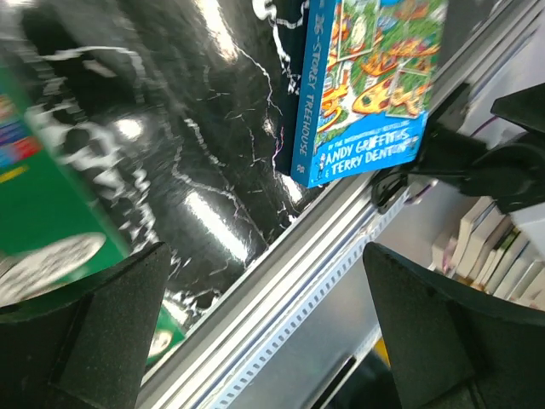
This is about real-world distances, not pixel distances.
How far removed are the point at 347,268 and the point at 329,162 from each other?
22.5cm

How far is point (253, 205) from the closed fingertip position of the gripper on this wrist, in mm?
118

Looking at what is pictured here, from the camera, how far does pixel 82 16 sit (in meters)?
0.136

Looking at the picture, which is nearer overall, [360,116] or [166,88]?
[166,88]

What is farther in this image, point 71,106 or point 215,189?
point 215,189

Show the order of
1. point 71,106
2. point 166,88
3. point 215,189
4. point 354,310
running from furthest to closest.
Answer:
1. point 354,310
2. point 215,189
3. point 166,88
4. point 71,106

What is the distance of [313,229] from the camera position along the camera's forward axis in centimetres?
35.0

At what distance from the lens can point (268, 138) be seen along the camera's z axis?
0.790ft

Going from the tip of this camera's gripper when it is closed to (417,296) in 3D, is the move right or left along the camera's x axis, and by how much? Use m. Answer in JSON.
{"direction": "right", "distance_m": 0.045}

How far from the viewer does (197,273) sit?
258 millimetres

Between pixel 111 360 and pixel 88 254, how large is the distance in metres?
0.079

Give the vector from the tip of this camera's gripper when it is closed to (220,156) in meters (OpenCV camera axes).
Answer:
(-0.033, -0.053, 0.070)

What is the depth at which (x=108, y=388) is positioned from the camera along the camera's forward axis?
0.303 feet

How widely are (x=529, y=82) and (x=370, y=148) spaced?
50.5 centimetres

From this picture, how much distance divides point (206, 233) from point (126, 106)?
0.108 m

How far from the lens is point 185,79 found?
0.178 m

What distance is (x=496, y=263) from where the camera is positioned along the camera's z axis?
646 millimetres

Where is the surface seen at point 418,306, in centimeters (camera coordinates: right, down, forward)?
(4.3, 2.9, 9.8)

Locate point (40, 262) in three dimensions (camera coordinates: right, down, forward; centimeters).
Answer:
(-10.3, 2.4, 14.5)

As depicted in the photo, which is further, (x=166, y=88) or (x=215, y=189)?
(x=215, y=189)

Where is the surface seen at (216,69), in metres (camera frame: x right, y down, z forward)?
(-0.032, -0.079, 0.188)

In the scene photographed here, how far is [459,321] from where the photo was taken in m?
0.077

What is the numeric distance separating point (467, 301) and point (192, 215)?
0.586 feet

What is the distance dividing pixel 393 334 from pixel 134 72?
162mm

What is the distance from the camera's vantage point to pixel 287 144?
25.7cm

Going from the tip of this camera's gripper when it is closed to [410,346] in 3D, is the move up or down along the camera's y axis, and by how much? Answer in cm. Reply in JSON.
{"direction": "down", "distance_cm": 2.4}

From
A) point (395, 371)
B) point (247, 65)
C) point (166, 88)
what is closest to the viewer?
point (395, 371)
